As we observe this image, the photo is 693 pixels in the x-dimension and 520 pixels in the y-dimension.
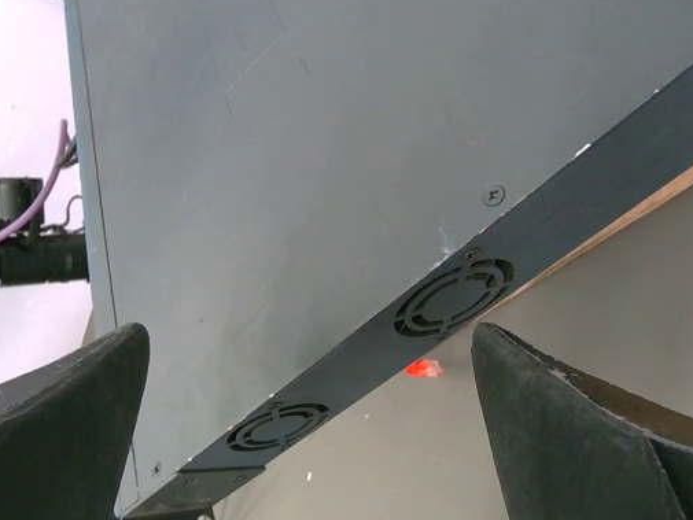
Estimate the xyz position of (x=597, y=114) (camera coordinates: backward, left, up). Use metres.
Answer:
(-0.117, -0.054, 0.031)

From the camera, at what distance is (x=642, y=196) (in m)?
0.14

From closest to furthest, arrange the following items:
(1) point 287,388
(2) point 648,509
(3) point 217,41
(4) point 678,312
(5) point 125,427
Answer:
(2) point 648,509
(5) point 125,427
(1) point 287,388
(3) point 217,41
(4) point 678,312

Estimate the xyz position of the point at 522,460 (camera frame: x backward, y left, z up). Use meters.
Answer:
(-0.115, -0.037, -0.043)

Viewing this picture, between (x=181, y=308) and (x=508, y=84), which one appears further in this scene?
(x=181, y=308)

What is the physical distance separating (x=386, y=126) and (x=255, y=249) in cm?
6.2

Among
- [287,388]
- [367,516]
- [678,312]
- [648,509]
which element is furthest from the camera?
[367,516]

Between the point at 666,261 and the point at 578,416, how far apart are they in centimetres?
34.9

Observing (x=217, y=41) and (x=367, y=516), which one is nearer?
(x=217, y=41)

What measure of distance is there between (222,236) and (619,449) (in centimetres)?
15.3

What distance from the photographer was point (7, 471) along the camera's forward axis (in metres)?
0.08

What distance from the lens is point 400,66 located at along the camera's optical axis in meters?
0.16

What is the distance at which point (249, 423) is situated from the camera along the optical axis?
175 mm

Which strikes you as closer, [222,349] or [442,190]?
[442,190]

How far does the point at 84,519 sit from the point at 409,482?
1.300ft

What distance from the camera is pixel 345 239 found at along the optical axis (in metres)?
0.16

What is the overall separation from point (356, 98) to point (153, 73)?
157 mm

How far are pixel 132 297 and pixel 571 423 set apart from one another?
19.7cm

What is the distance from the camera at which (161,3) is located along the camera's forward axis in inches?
11.40

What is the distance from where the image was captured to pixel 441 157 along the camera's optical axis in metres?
0.14

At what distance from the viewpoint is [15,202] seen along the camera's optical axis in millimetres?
549

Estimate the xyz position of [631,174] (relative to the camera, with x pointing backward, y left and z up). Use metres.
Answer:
(-0.133, -0.069, 0.021)

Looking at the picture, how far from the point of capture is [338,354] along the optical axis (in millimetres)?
156
